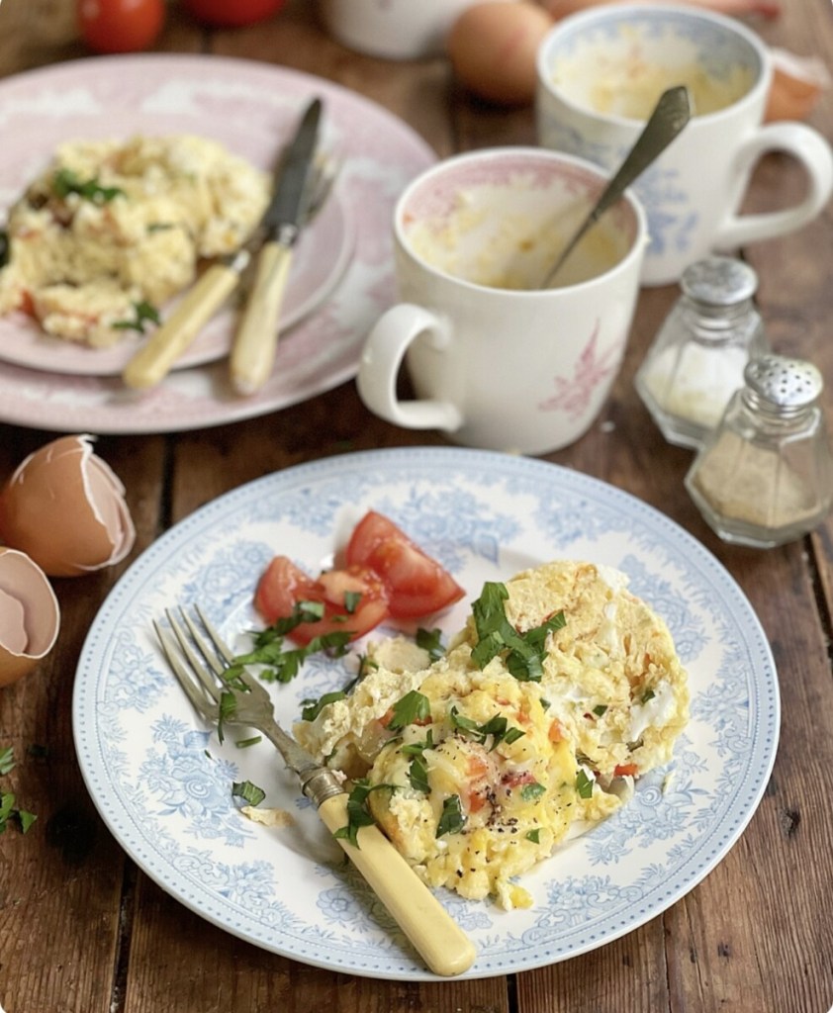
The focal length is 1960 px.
The distance of the fork located at x=318, y=785 from the omelette located at x=508, y=725 is about 6.3 centimetres.
A string stretched from the white mug located at x=503, y=305 to the surface at x=259, y=858 would measure 22.5 centimetres.
Straight-line distance, the surface at x=341, y=38 to the knife located at x=275, y=260: 25.5 centimetres.
From the surface at x=754, y=500 to the surface at x=698, y=364 it is 7.3 centimetres.
